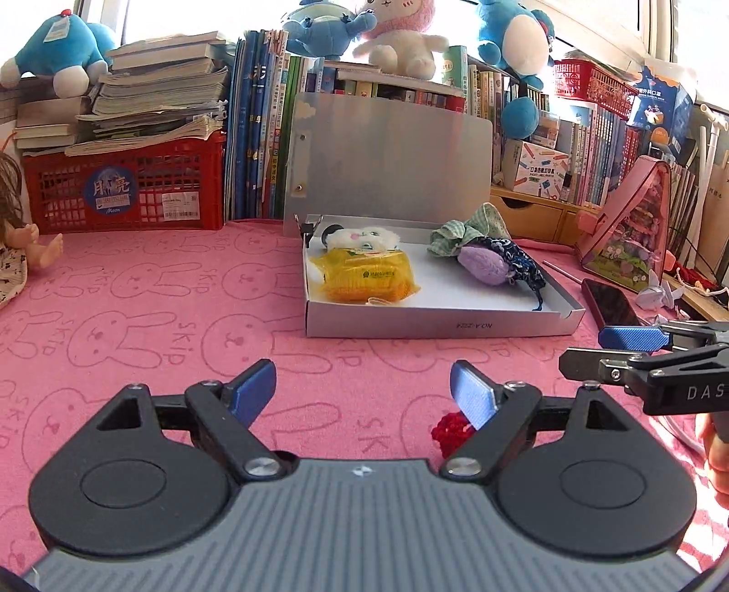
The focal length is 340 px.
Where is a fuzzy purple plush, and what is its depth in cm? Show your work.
Position in the image: (483, 267)
Opposite edges: (475, 278), (493, 251)
Size in pixels = √((493 − 475)² + (278 − 251)²) = 32 px
Real size ≈ 3.9 cm
Depth = focal length × real size ÷ size in pixels = 340 × 3.9 ÷ 32 = 41.4 cm
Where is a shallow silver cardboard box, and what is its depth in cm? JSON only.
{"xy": [438, 326], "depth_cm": 29.5}
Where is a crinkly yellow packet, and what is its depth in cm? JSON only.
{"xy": [365, 276], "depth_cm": 31.4}
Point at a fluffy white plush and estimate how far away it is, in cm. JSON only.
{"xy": [365, 237], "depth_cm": 38.8}
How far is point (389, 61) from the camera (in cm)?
47.1
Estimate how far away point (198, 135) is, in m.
0.331
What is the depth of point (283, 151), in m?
0.469
